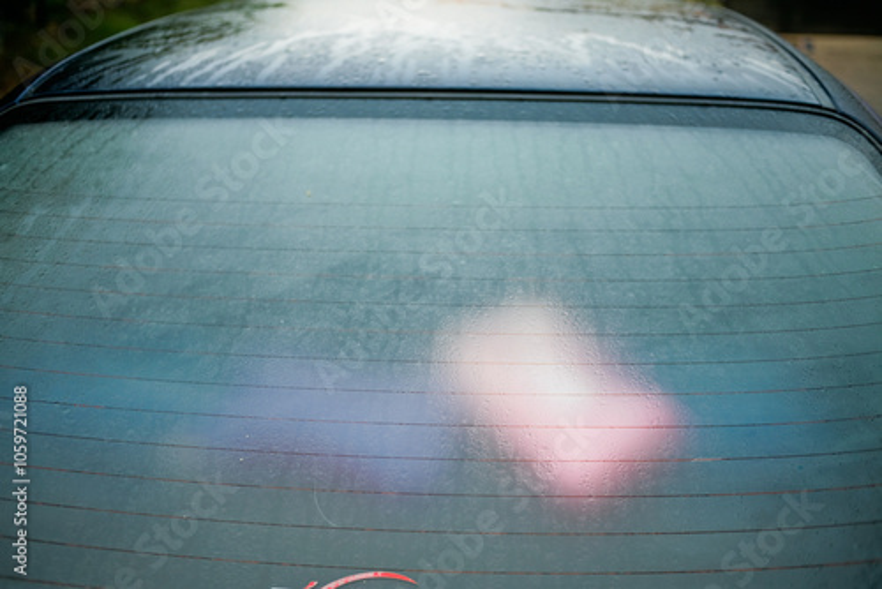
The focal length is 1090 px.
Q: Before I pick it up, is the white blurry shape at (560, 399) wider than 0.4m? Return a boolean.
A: False
